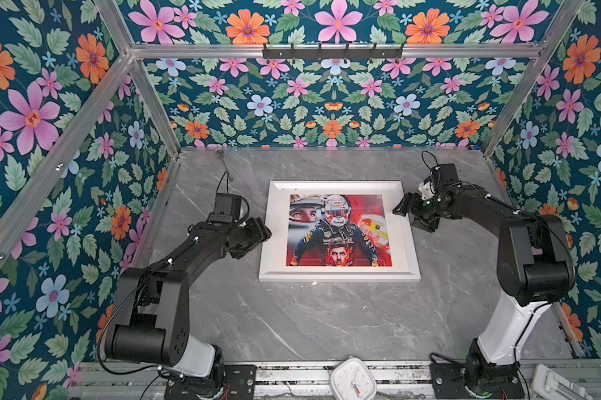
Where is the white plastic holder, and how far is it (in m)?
(548, 383), 0.728 m
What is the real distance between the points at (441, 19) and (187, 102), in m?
0.822
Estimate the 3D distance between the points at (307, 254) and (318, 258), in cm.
3.6
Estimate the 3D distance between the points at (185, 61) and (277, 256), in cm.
64.4
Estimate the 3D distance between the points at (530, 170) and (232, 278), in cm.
96.2
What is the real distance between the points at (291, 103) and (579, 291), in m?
0.978
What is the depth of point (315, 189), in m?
1.119
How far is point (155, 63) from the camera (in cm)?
99.0
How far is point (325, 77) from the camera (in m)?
1.036
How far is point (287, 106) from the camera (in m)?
1.115
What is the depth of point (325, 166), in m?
1.172
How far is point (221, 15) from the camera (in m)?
0.877
